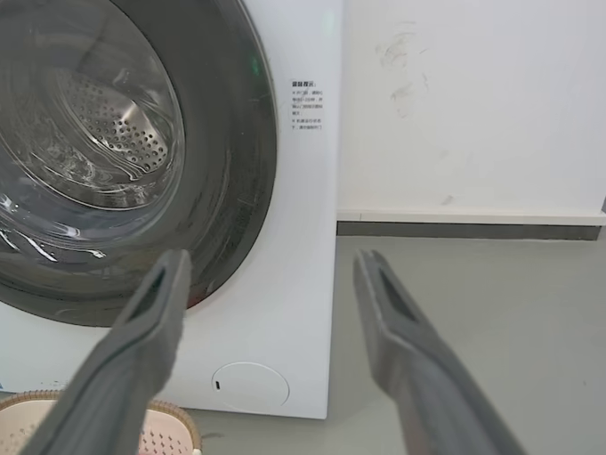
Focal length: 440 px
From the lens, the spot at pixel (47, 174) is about 54 cm away.
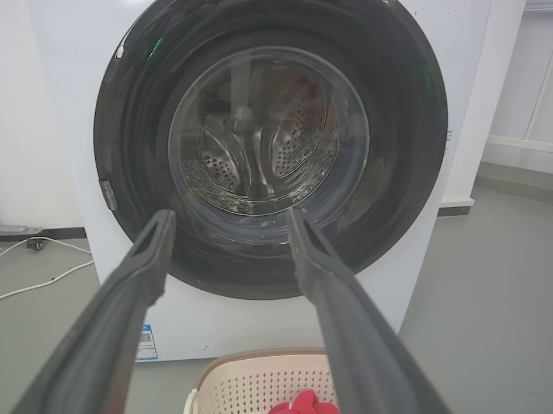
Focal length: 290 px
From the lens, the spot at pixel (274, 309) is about 59 cm away.
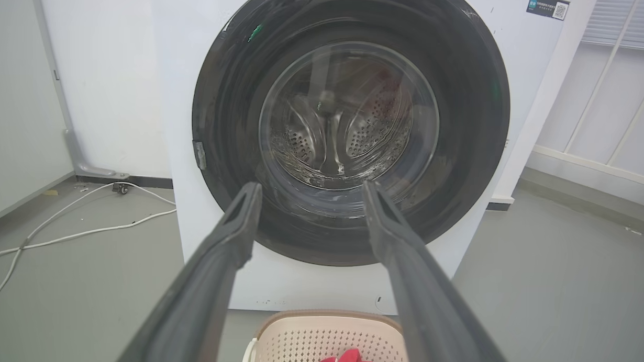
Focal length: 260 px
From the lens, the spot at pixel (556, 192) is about 152 cm away.
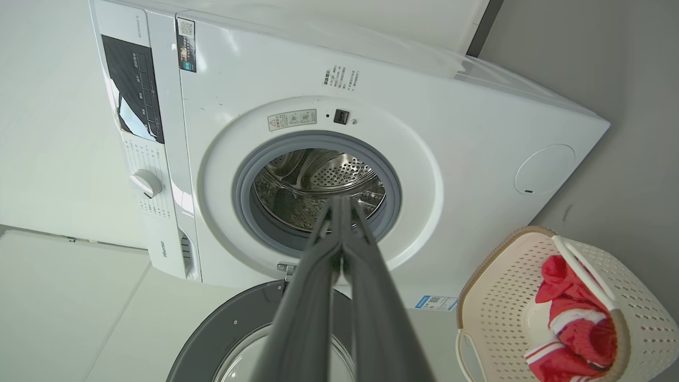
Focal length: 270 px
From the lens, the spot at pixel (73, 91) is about 92 cm away.
